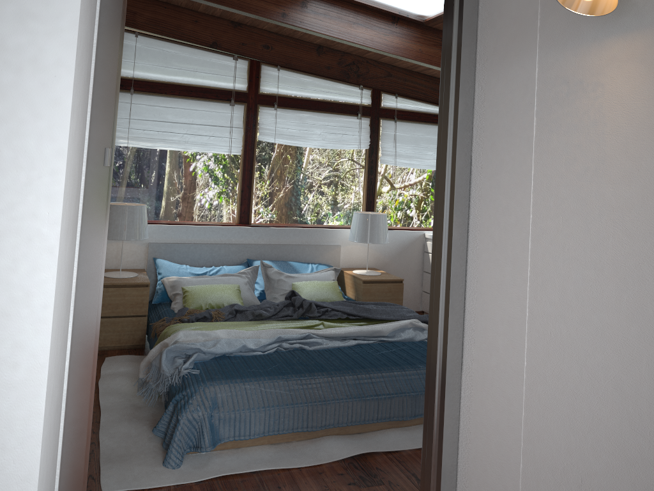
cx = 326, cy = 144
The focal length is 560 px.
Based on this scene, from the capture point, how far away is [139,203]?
4.79 meters

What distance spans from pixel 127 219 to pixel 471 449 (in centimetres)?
366

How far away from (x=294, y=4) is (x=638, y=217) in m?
3.58

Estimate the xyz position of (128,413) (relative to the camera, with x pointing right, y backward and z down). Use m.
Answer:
(-1.12, -3.13, 1.51)

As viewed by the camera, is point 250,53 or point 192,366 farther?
point 250,53

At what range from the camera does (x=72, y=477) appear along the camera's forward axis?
43.7 inches

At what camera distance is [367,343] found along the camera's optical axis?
383 cm

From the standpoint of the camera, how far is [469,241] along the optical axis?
1474mm

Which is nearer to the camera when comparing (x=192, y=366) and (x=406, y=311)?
(x=192, y=366)

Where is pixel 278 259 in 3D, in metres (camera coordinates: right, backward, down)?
(-0.47, -5.41, 1.12)

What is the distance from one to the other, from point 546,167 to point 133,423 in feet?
9.09

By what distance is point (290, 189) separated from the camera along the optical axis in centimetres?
566

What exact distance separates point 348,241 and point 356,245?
0.10 metres

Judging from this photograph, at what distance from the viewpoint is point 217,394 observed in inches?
114

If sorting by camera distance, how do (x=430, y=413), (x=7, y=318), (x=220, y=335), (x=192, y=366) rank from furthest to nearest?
(x=220, y=335)
(x=192, y=366)
(x=430, y=413)
(x=7, y=318)

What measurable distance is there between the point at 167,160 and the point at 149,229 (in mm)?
662

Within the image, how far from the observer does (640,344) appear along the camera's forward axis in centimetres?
99

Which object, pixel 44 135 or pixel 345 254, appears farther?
pixel 345 254

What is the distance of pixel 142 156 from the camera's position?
5.14 meters

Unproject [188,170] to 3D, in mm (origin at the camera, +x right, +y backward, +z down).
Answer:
(-1318, -5290, 247)

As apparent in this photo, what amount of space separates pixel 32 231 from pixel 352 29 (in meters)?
4.05

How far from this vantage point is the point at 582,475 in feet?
3.57

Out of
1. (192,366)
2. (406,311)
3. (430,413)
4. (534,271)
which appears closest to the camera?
(534,271)
